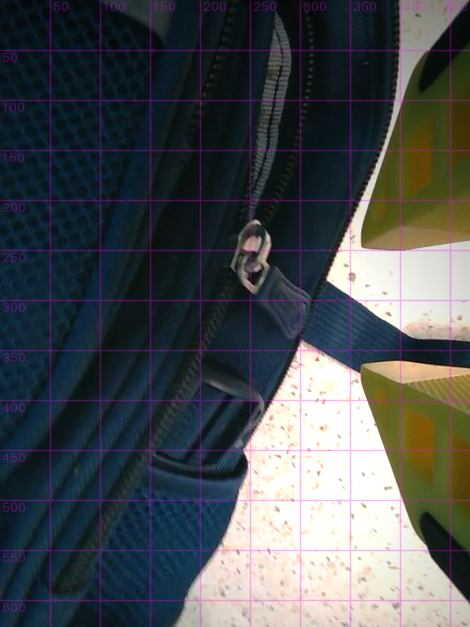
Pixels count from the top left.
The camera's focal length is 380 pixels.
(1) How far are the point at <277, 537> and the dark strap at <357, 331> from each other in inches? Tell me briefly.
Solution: That's roughly 4.3 inches.
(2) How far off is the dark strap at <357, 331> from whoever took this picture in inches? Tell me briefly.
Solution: 6.3 inches from the camera.
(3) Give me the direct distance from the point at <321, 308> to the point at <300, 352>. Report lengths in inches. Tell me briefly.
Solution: Roughly 0.8 inches in a straight line.
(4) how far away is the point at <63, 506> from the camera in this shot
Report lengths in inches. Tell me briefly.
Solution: About 2.9 inches from the camera.
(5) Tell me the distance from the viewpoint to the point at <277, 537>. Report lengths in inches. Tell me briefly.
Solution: 7.2 inches from the camera.
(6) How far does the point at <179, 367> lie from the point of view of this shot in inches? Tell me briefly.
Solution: I'd say 3.2 inches.
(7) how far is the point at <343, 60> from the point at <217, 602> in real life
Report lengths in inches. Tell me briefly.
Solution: Approximately 9.2 inches.
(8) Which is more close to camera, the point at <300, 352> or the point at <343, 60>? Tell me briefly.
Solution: the point at <343, 60>
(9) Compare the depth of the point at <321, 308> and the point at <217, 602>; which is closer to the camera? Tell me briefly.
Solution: It's the point at <321, 308>.
